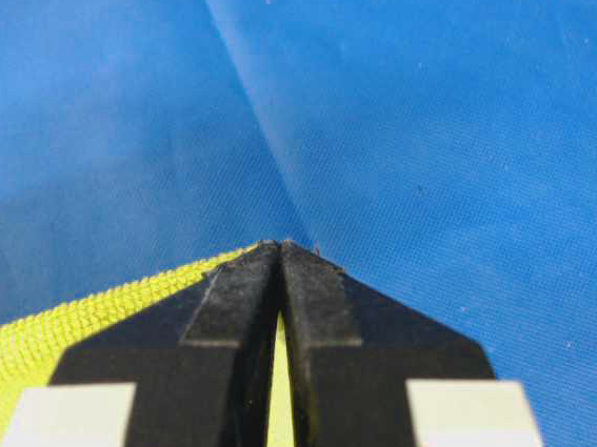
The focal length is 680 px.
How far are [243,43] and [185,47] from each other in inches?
0.86

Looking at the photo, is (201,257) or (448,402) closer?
(448,402)

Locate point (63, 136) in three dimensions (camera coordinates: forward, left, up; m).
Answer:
(0.247, 0.085, 0.032)

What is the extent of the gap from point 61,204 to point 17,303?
3.8 centimetres

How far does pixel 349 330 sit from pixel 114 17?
0.204 metres

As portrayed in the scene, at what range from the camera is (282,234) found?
0.245m

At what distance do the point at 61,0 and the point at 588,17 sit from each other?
0.671ft

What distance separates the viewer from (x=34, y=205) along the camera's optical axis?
0.242 m

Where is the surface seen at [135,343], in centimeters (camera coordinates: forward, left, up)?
(8.7, 2.1, -1.5)

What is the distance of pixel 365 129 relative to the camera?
0.255 metres

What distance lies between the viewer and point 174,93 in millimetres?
253

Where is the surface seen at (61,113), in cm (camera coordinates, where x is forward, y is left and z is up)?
(24.9, 8.6, 4.0)

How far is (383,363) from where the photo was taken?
0.272 ft

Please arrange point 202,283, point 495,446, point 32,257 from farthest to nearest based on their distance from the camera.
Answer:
point 32,257
point 202,283
point 495,446

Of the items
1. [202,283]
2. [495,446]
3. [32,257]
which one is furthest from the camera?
[32,257]

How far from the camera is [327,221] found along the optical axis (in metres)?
0.247

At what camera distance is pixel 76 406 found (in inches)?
3.00

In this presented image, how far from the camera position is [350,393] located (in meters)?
0.079

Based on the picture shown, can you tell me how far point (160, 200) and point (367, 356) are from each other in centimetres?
17.2

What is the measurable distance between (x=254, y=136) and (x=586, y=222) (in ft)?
0.415

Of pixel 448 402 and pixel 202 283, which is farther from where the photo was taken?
pixel 202 283

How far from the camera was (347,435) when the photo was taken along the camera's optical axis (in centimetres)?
7.8
